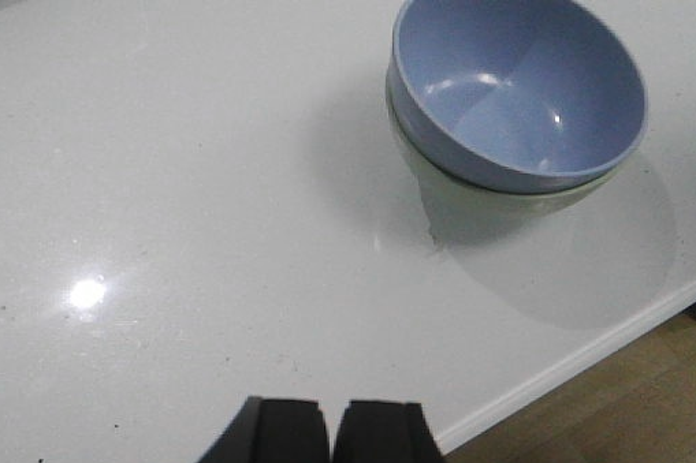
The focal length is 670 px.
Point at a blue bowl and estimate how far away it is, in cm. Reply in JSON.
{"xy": [517, 94], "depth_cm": 39.2}
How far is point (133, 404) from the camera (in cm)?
33.5
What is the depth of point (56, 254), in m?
0.372
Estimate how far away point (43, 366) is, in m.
0.344
